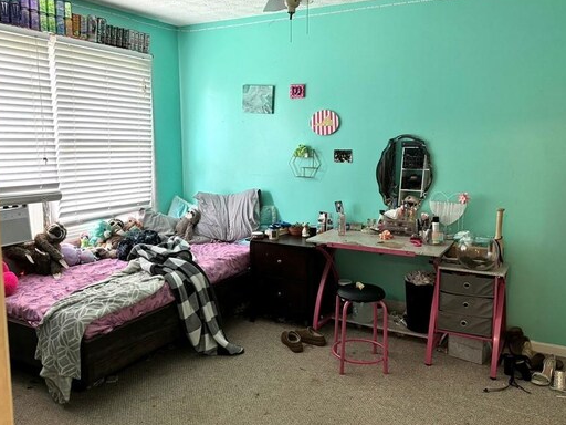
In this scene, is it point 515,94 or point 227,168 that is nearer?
point 515,94

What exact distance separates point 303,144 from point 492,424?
8.11ft

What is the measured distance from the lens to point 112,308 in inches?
107

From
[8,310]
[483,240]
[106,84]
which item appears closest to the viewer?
[8,310]

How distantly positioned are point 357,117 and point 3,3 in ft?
8.53

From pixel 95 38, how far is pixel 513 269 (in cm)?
361

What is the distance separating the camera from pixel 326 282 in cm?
374

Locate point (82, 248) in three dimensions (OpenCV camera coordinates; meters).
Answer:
(-1.57, 0.28, 3.82)

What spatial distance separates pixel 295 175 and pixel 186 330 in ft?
5.40

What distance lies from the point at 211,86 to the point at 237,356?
2.53 m

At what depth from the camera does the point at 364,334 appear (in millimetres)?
3624

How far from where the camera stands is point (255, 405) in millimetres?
2644

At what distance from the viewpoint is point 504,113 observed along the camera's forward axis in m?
3.29

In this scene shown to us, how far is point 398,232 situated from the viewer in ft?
11.6

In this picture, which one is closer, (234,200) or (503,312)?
(503,312)

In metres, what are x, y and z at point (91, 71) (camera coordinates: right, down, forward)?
(-1.55, -1.14, 3.93)

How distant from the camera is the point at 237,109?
4.42 metres

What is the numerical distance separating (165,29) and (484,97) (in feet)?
9.55

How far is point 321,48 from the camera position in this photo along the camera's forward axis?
3902 millimetres

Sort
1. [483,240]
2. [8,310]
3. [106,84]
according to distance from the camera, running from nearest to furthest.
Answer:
[8,310], [483,240], [106,84]

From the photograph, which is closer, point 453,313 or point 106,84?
point 453,313

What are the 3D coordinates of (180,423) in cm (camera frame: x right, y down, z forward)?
(-52, 107, 249)

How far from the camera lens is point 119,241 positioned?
12.8 ft
